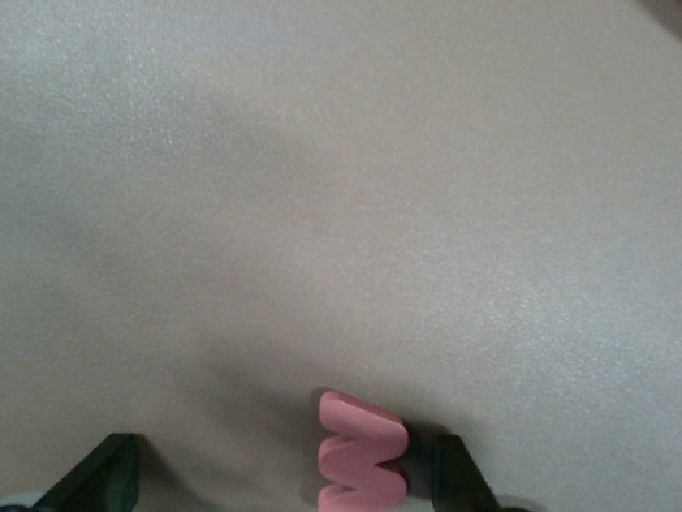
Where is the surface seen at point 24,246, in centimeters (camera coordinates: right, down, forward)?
(-8.8, -0.3, 13.4)

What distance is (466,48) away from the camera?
140mm

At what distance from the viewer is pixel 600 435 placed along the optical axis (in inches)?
5.74

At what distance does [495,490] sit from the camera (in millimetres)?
145

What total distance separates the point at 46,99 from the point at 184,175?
43 mm

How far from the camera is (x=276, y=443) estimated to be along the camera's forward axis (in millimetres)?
140

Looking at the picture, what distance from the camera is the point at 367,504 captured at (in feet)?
0.449

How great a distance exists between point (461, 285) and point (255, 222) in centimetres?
6.0

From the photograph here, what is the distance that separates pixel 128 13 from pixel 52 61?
0.024m

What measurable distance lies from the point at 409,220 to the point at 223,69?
0.213 ft

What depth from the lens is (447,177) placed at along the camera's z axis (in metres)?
0.140

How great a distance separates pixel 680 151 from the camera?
0.473 ft

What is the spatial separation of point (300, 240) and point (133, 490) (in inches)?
3.37

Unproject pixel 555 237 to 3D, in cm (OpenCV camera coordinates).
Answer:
(5.9, -0.5, 14.3)

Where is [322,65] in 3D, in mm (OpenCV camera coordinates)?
(-5, -51, 137)

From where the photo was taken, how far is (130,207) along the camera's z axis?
0.136 meters

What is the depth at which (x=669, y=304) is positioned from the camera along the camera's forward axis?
146 millimetres

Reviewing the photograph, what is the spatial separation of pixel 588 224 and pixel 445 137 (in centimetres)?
4.7
